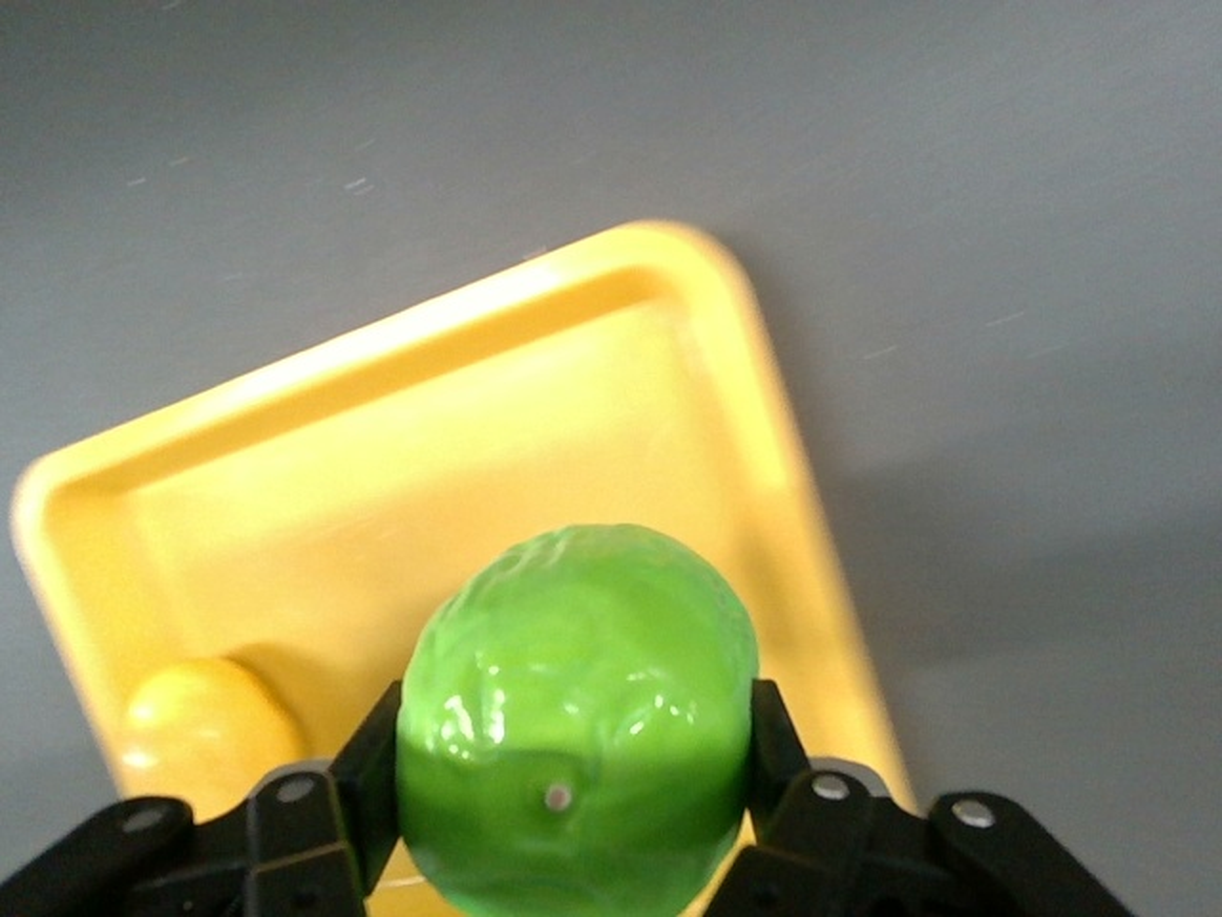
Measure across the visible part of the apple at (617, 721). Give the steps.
Real size: about 6.2 cm
Edges: (398, 721), (751, 721)
Size in the image = 751 - 398 = 353 px
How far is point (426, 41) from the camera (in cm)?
28.2
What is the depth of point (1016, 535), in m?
0.269
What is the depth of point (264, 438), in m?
0.320
